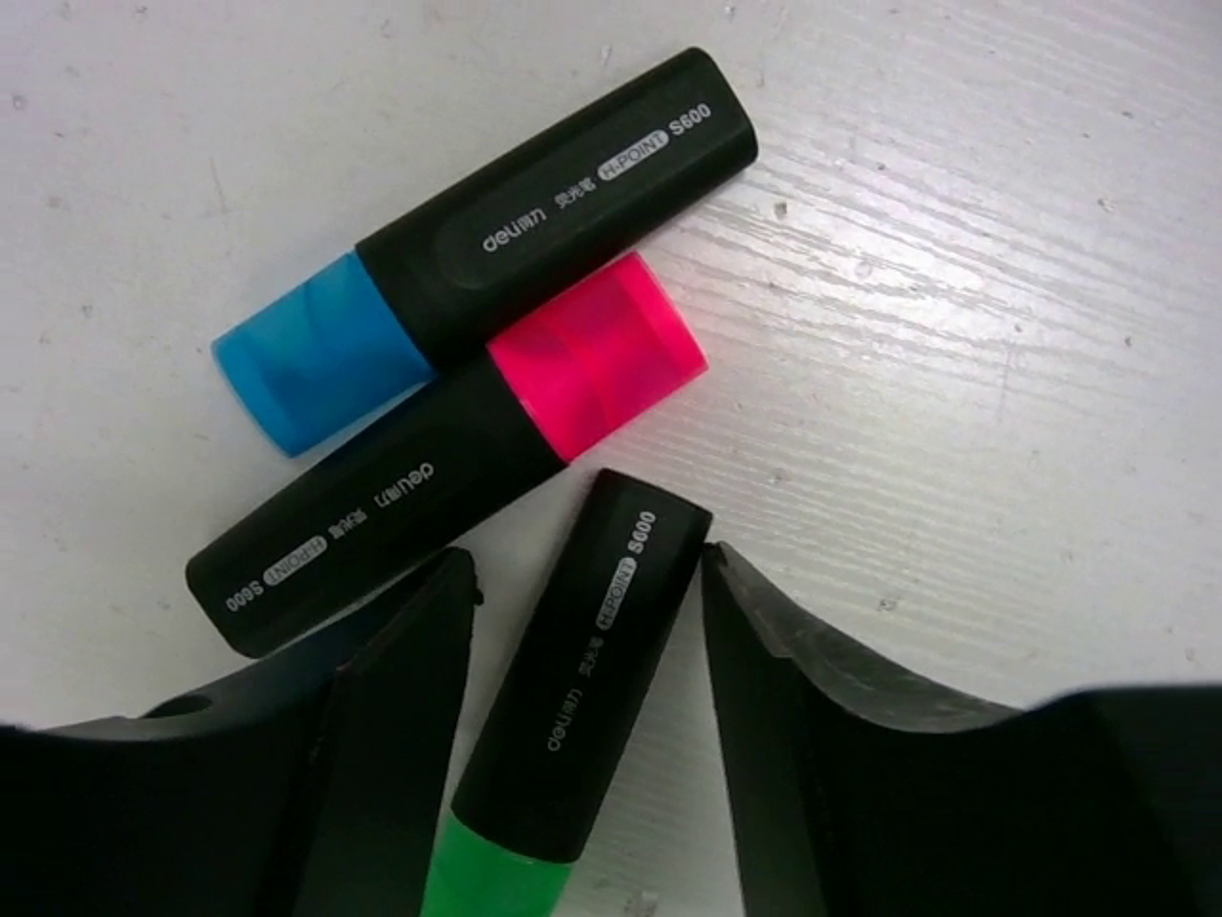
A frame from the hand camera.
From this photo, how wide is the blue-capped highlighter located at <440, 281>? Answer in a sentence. Side to side, the width of the blue-capped highlighter located at <440, 281> is about 2.6 centimetres.
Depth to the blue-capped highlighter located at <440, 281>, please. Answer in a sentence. From the viewpoint of this photo, the blue-capped highlighter located at <440, 281> is 13.2 centimetres away.
